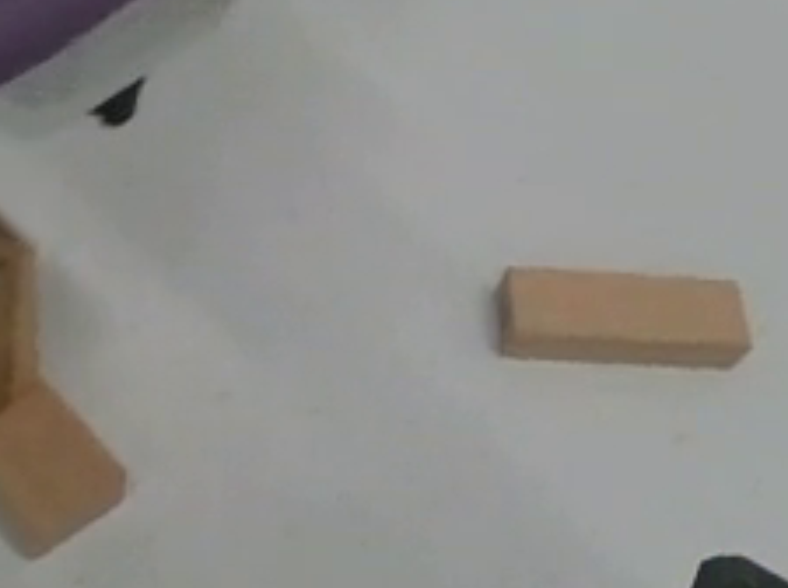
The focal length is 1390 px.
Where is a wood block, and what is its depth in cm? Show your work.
Position in the image: (562, 316)
Opposite edges: (501, 311), (746, 324)
Apparent span = sqrt((746 - 501)^2 + (324 - 311)^2) = 245 px
Actual span: about 7.6 cm
Distance = focal length * actual span / apparent span = 1390 * 7.6 / 245 = 43.1 cm
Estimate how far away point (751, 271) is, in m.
0.449
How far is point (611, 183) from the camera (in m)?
0.459
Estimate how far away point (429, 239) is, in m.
0.434
